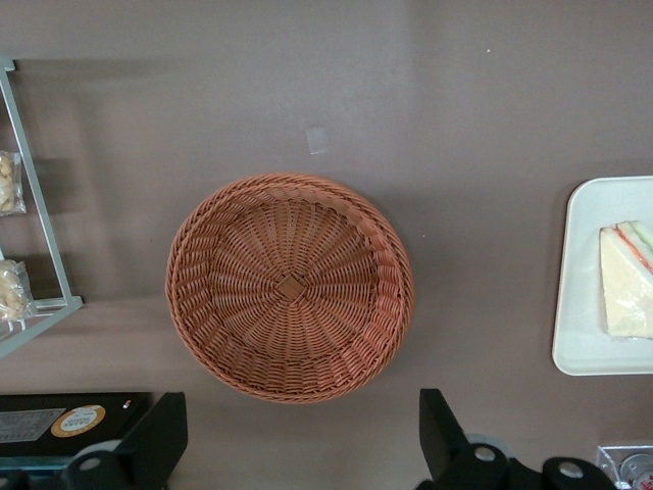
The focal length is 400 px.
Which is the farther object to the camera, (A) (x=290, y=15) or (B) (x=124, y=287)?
(B) (x=124, y=287)

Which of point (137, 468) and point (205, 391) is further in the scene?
point (205, 391)

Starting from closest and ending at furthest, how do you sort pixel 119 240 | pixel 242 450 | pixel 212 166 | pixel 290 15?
pixel 290 15 → pixel 212 166 → pixel 119 240 → pixel 242 450

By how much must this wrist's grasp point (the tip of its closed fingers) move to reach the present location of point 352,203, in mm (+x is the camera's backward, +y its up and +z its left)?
(-282, 105, -38)

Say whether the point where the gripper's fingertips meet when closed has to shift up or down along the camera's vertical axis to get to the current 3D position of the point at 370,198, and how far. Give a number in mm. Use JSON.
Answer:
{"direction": "up", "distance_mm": 118}

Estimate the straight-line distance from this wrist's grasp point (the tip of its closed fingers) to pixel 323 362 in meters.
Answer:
0.39

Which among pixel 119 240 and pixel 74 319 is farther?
pixel 74 319

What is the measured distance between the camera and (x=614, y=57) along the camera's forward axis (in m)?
0.44

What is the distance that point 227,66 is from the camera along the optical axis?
0.47m

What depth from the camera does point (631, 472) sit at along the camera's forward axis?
55.9 cm

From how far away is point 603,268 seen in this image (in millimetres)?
501

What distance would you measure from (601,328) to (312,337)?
0.39 m

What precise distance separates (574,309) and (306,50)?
47.1cm

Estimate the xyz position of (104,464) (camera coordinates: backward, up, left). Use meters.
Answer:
(-0.101, -0.055, 0.058)

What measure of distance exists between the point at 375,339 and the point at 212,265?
231mm

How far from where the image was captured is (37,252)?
1.761ft

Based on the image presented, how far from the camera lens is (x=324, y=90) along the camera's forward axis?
46.8cm

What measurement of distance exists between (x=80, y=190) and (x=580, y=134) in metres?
0.63

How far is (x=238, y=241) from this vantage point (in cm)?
50.7

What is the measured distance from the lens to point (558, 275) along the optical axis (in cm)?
51.0

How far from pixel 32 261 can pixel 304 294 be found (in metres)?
0.38

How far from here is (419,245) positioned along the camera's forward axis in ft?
1.67

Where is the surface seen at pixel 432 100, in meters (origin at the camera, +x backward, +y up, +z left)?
(-0.465, 0.177, -0.121)

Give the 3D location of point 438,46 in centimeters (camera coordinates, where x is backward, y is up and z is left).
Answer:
(-44.9, 23.3, -12.4)

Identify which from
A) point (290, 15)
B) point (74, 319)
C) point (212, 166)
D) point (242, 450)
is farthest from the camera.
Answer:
point (242, 450)

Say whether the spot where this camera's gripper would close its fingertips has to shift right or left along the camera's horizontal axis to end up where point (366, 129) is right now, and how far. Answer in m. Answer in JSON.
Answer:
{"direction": "right", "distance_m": 0.057}

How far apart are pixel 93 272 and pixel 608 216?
677mm
